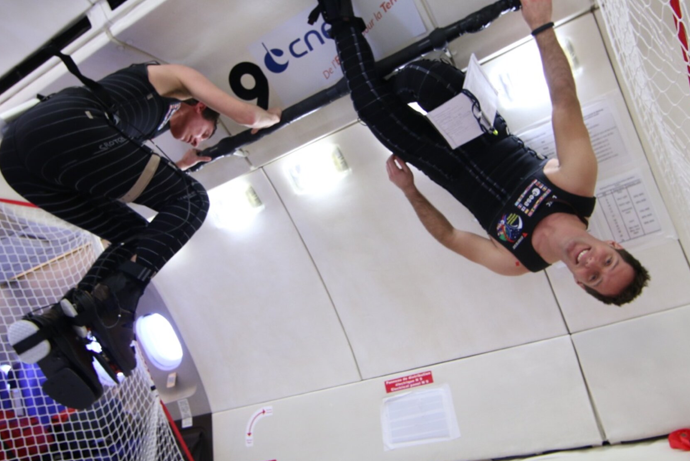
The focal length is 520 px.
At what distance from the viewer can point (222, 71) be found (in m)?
2.60

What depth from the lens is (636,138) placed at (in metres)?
2.25

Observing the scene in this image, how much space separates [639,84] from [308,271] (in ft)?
6.30

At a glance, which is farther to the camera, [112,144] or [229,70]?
[229,70]

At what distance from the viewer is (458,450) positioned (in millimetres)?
2667

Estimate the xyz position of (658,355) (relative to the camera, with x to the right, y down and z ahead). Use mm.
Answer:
(1390, 554, 2295)

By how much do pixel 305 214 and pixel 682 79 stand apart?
6.17 feet

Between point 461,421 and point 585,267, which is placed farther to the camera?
point 461,421

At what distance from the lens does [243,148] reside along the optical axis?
2818 mm

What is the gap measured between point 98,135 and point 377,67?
3.93 ft

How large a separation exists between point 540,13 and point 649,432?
187 centimetres

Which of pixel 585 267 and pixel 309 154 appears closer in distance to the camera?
pixel 585 267

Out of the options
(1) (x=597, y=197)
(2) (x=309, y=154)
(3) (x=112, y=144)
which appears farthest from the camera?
(2) (x=309, y=154)

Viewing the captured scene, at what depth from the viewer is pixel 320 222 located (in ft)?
9.68

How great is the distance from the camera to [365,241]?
2.89 metres

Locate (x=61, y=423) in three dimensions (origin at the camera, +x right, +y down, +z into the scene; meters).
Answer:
(-1.50, 1.02, 2.77)

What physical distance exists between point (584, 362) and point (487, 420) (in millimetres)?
556

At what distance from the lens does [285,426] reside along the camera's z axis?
3.18 meters

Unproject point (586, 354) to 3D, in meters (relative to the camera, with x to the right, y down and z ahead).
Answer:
(1.13, 0.58, 2.43)

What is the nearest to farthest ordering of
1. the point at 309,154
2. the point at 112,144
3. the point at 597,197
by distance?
the point at 112,144 → the point at 597,197 → the point at 309,154

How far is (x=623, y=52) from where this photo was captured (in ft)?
6.29

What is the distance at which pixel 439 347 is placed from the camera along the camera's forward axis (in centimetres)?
281

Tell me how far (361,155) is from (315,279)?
806 millimetres
